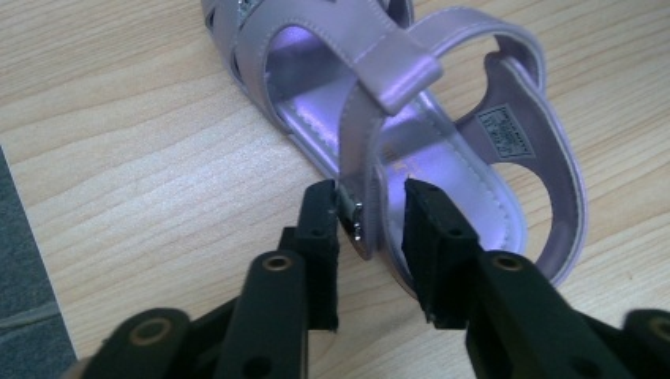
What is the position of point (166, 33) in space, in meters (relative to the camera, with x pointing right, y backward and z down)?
(-0.072, -0.146, -0.067)

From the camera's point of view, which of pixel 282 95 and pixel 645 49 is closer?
pixel 282 95

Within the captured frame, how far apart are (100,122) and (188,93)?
38 mm

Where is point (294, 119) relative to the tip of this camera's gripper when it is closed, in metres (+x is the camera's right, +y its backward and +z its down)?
(-0.025, -0.014, -0.032)

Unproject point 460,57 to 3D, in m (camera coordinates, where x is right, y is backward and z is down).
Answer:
(0.057, -0.152, -0.059)

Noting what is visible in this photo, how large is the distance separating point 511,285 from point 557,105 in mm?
125

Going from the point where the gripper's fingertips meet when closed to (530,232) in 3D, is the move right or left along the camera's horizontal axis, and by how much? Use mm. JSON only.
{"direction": "right", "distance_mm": 74}

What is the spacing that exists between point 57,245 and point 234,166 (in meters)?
0.08

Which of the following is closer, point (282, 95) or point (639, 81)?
point (282, 95)

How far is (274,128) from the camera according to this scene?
0.477ft

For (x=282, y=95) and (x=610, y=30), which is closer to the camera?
(x=282, y=95)

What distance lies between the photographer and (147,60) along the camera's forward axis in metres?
0.14

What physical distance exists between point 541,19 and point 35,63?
0.729 ft

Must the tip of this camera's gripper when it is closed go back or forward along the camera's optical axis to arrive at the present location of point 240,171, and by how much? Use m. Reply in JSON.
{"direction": "forward", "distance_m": 0.031}

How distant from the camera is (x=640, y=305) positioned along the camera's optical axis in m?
0.15

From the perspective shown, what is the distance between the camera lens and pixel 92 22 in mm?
145

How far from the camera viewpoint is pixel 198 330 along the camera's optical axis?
2.44 inches

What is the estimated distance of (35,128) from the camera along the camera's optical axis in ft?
0.46

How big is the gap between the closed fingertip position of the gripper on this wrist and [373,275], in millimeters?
42

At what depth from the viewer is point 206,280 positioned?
13.9 cm

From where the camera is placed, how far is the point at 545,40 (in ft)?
0.51

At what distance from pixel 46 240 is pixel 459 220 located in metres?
0.16

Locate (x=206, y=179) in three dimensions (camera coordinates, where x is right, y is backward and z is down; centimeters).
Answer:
(-5.3, -14.2, -0.4)

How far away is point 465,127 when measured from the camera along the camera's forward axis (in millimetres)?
124

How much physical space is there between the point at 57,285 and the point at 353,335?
120 millimetres
